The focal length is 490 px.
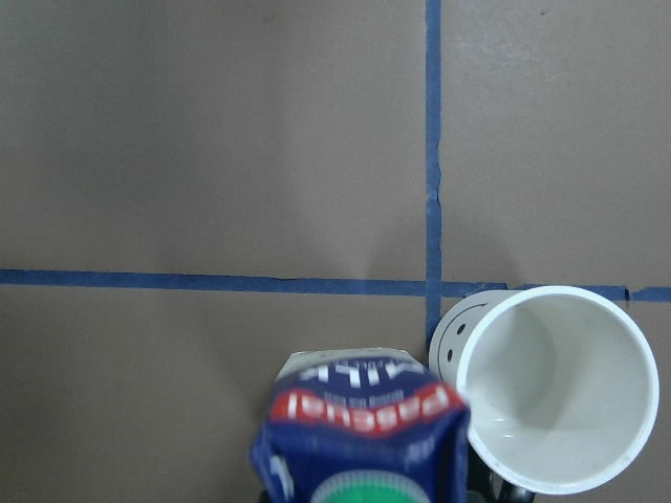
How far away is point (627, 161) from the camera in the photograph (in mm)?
319

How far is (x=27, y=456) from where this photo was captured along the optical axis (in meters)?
0.300

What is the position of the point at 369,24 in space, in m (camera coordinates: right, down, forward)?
(0.022, -0.151, 0.320)

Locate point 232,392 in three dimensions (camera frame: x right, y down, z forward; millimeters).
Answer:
(-65, 86, 305)

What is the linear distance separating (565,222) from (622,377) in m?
0.111

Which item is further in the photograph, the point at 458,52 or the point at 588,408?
the point at 458,52

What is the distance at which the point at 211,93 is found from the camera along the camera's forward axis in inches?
12.43

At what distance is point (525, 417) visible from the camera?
29.1cm

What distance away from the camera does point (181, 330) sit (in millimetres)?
306

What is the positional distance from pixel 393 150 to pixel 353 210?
4.7 centimetres

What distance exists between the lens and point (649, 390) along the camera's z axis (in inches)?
8.94

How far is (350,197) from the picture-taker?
31.4 centimetres

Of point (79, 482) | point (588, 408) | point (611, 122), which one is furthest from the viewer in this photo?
point (611, 122)

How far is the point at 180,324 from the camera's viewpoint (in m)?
0.307

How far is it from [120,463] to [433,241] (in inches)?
9.46

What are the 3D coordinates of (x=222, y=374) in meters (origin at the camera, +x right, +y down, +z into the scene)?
(-0.071, 0.075, 0.305)

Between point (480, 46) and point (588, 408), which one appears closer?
point (588, 408)

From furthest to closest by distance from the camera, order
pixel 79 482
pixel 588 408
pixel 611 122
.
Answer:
1. pixel 611 122
2. pixel 79 482
3. pixel 588 408

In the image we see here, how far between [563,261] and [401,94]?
0.151 m

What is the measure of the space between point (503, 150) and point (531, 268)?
3.11 inches

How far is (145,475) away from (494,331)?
0.234 m

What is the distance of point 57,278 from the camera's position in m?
0.306

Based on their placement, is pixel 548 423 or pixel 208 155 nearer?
pixel 548 423
